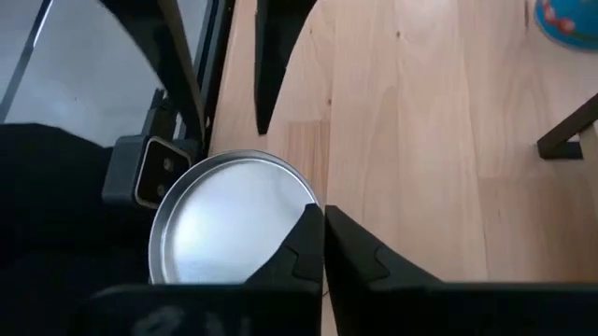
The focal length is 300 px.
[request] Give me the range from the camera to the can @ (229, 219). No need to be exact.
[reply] Close to 12 centimetres.
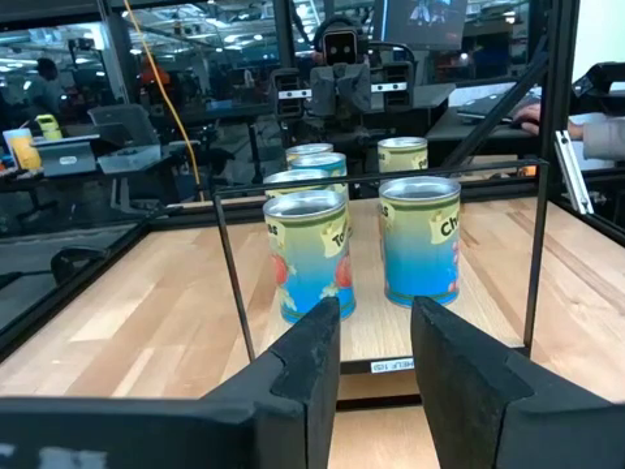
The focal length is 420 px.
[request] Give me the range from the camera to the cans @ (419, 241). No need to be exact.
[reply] Close to 34 centimetres.
